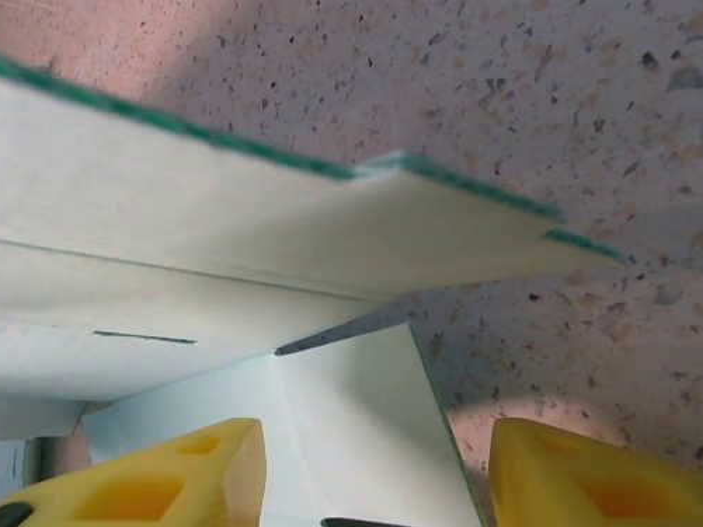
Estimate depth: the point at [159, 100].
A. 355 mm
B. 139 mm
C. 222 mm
C
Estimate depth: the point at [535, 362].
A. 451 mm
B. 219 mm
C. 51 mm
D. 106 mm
D
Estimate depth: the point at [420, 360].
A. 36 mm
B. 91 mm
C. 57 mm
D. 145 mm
B
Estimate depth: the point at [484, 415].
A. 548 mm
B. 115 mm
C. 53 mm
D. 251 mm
B
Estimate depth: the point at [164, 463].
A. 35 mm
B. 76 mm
B
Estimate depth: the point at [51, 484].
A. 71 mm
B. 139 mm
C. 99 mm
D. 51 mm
A
